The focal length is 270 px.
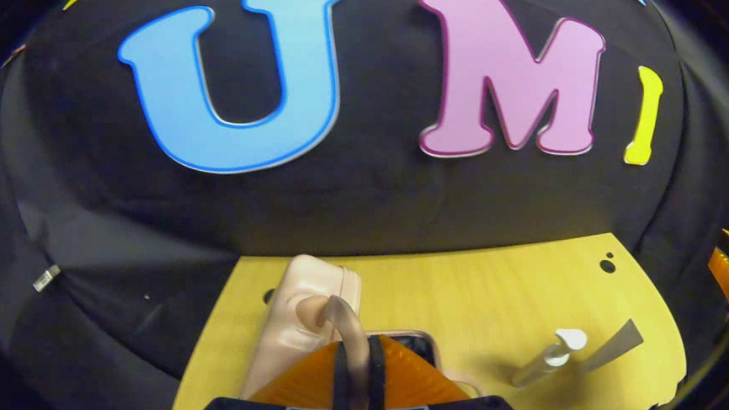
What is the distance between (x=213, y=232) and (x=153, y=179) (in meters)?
0.181

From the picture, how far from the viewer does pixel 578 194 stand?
441 millimetres

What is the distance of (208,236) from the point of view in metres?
0.511

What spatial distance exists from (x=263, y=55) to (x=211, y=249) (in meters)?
0.480

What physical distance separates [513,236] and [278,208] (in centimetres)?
47.9

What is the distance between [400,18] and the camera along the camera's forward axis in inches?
9.72

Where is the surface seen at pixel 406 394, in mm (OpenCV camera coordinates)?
(14, 74, 72)

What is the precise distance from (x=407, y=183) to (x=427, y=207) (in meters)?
0.070

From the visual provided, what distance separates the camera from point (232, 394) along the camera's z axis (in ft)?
0.968

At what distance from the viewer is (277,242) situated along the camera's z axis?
0.530 metres

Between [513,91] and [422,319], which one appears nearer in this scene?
[513,91]

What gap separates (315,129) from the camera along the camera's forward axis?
342 mm

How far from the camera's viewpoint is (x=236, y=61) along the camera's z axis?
0.273 metres

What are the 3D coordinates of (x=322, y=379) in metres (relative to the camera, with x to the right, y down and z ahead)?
(-0.016, 0.076, 0.084)

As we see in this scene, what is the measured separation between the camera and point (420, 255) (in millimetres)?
577

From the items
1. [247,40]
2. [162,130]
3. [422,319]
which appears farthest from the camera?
[422,319]

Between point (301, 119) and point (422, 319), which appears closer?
point (301, 119)

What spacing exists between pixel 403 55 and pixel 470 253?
1.571 ft

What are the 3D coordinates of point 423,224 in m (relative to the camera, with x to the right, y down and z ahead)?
(0.106, 0.040, 0.488)

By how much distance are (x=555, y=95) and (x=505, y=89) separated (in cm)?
9.5

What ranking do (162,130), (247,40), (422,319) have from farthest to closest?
(422,319), (162,130), (247,40)

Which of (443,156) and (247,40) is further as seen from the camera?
(443,156)

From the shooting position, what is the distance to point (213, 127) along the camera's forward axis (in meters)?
0.331
